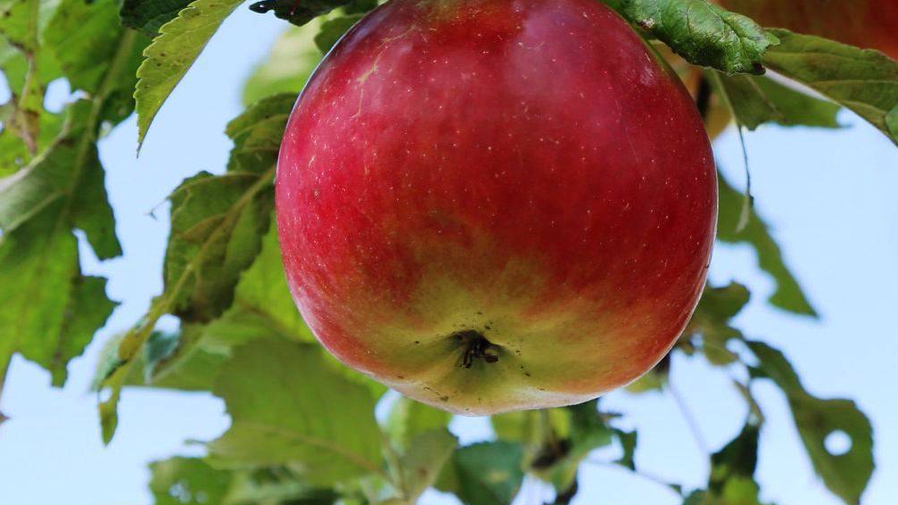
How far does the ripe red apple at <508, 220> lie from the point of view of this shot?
The depth is 39.2 centimeters.
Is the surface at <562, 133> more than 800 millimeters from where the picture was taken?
nope
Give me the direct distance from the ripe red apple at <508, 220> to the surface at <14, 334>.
Around 16.3 centimeters, point to point.
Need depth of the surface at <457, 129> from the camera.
It's 39.6 centimeters away.
